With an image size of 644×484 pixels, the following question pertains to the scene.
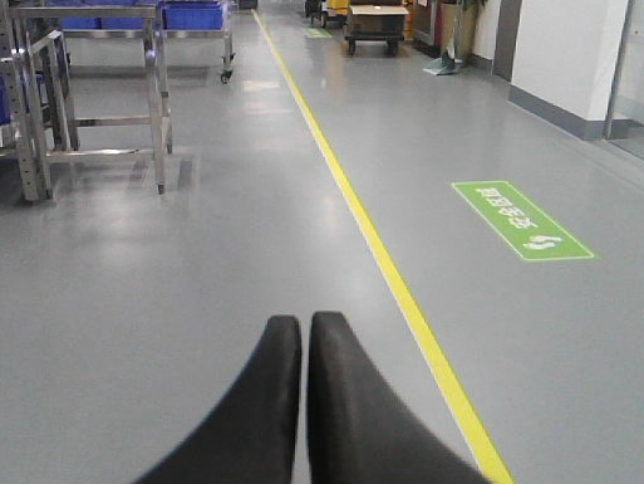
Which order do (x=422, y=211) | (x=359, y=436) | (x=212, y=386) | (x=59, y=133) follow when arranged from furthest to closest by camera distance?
(x=59, y=133), (x=422, y=211), (x=212, y=386), (x=359, y=436)

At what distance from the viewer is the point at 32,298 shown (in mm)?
1890

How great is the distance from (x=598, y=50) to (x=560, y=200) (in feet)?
3.634

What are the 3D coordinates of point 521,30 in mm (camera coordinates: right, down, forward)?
(1303, -1380, 4028)

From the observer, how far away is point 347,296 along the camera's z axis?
6.368 feet

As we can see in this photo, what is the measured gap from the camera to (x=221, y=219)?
243.1 cm

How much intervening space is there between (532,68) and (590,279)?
7.441 feet

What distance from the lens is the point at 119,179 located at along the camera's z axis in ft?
9.169

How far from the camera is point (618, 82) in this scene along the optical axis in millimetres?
3323

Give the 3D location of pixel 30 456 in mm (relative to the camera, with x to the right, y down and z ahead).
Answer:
(-612, 450, 1337)

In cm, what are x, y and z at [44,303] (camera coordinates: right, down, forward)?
(-82.7, 18.2, 186.3)

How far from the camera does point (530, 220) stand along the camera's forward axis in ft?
8.154

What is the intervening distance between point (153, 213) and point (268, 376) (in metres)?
2.470

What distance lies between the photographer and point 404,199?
2.648m

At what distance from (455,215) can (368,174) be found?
55.6cm

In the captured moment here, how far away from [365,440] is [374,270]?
6.624ft

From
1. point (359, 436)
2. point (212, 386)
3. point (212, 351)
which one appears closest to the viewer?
point (359, 436)

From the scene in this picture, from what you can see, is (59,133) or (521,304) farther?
(59,133)

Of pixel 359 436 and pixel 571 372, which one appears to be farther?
pixel 571 372

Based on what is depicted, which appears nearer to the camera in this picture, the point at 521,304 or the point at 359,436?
the point at 359,436

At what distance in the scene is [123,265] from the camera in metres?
2.076

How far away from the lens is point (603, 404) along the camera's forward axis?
5.038 feet

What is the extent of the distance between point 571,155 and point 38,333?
8.736ft
